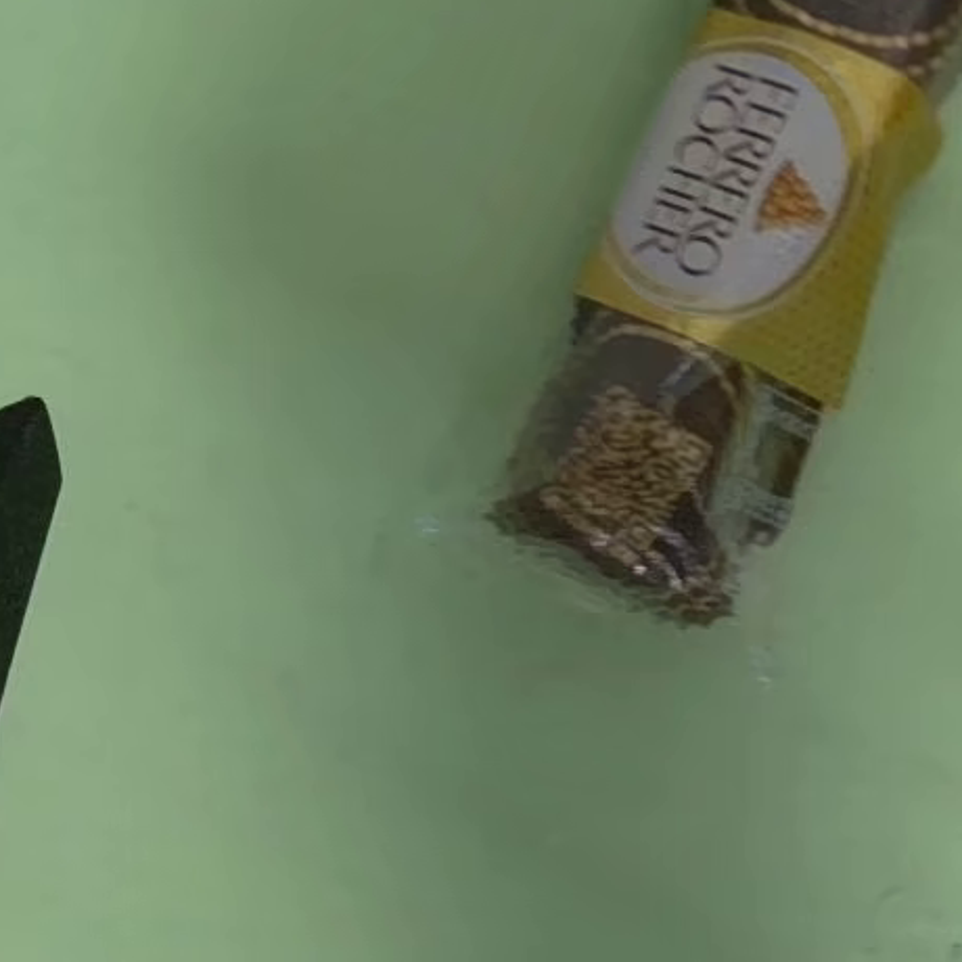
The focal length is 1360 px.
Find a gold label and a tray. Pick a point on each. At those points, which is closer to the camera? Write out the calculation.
Gold label: pixel (787, 153), depth ≈ 17.5 cm
Tray: pixel (482, 917), depth ≈ 22.5 cm
Depths: 17.5 < 22.5
Closer: gold label
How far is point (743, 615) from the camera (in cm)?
21.5
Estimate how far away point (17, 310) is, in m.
0.235
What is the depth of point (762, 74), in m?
0.177
